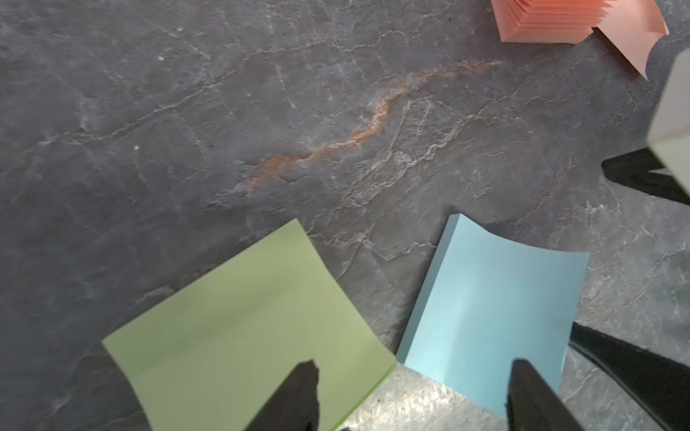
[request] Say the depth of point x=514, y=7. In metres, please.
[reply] 0.196 m.
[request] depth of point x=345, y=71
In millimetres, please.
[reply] 183 mm.
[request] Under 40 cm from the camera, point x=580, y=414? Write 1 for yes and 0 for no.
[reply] 1
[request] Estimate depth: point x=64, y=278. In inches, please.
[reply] 5.9 in.
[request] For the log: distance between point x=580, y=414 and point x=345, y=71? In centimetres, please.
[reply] 23.4 cm.
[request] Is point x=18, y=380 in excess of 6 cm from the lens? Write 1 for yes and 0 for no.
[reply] 1
